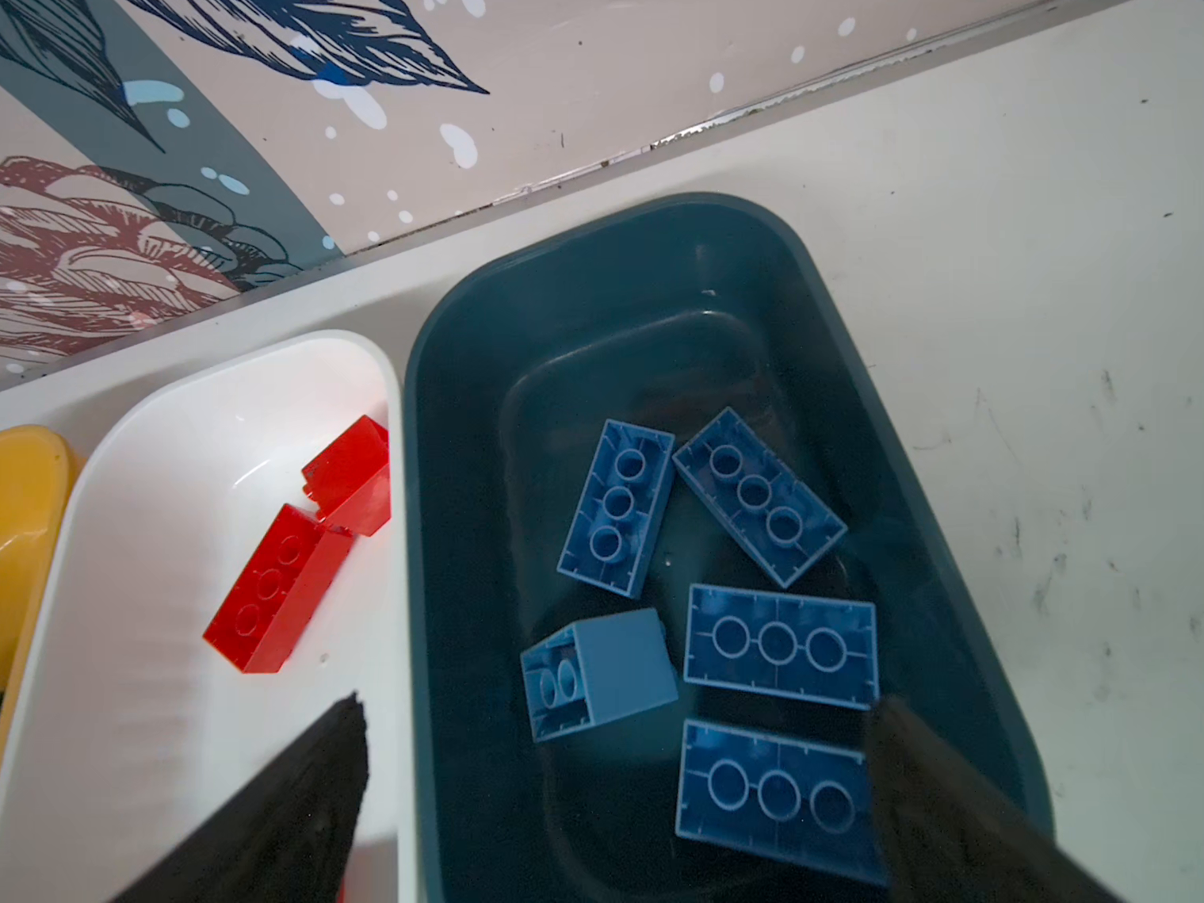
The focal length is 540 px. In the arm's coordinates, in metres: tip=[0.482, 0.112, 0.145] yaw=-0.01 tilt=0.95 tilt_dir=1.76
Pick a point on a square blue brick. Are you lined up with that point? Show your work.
Square blue brick: pixel (594, 671)
Where the gripper would land if lowered vertically: (699, 708)
Offset right in the picture ≈ -0.030 m
Offset up in the picture ≈ 0.012 m
Picture right, in the arm's axes = (cos(yaw), sin(yaw)) = (cos(-0.01), sin(-0.01)) = (1.000, -0.010)
Picture up, in the arm's axes = (-sin(yaw), cos(yaw)) = (0.010, 1.000)
Move = offset right * picture right + offset up * picture up = -0.030 * (1.000, -0.010) + 0.012 * (0.010, 1.000) = (-0.030, 0.012) m
New position = tip + move = (0.482, 0.112) + (-0.030, 0.012) = (0.452, 0.124) m
Distance to move = sqrt((-0.030)^2 + 0.012^2) = 0.032 m
Lined up (within 0.02 m)? 0.032 >= 0.02, so no
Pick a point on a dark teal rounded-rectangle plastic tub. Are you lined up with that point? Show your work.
Dark teal rounded-rectangle plastic tub: pixel (600, 281)
Where the gripper would land if lowered vertically: (699, 708)
Offset right in the picture ≈ -0.027 m
Offset up in the picture ≈ 0.164 m
Picture right, in the arm's axes = (cos(yaw), sin(yaw)) = (cos(-0.01), sin(-0.01)) = (1.000, -0.010)
Picture up, in the arm's axes = (-sin(yaw), cos(yaw)) = (0.010, 1.000)
Move = offset right * picture right + offset up * picture up = -0.027 * (1.000, -0.010) + 0.164 * (0.010, 1.000) = (-0.025, 0.164) m
New position = tip + move = (0.482, 0.112) + (-0.025, 0.164) = (0.457, 0.276) m
Distance to move = sqrt((-0.025)^2 + 0.164^2) = 0.166 m
Lined up (within 0.02 m)? 0.166 >= 0.02, so no
